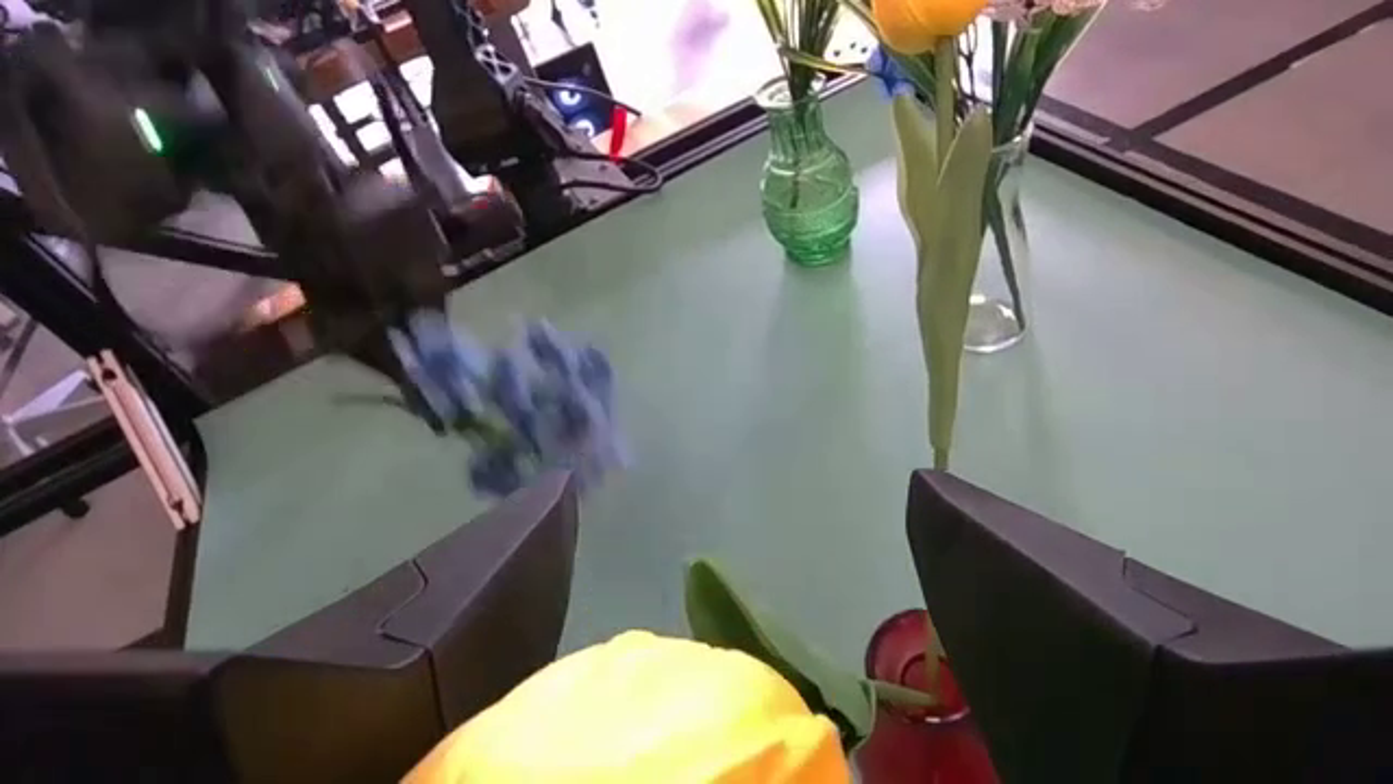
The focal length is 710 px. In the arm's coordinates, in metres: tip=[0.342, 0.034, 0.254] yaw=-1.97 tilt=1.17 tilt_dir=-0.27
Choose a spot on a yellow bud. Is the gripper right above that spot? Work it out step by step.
Yellow bud: at (643, 715)
Where the gripper would land: below the image
Gap right in the image: about -0.005 m
Gap up in the image: about -0.041 m (measured parallel to the ground, though from here the point appears above the landing spot)
Image right, in the arm's axes = (cos(yaw), sin(yaw)) = (cos(-1.97), sin(-1.97)) = (-0.389, -0.921)
Image up, in the arm's axes = (-sin(yaw), cos(yaw)) = (0.921, -0.389)
Move = gap right * image right + gap up * image up = -0.005 * (-0.389, -0.921) + (-0.041) * (0.921, -0.389) = (-0.036, 0.021) m
Target = tip + move = (0.342, 0.034) + (-0.036, 0.021) = (0.306, 0.055) m
Distance to move = sqrt((-0.036)^2 + 0.021^2) = 0.042 m
Lined up (within 0.02 m)? 0.042 >= 0.02, so no
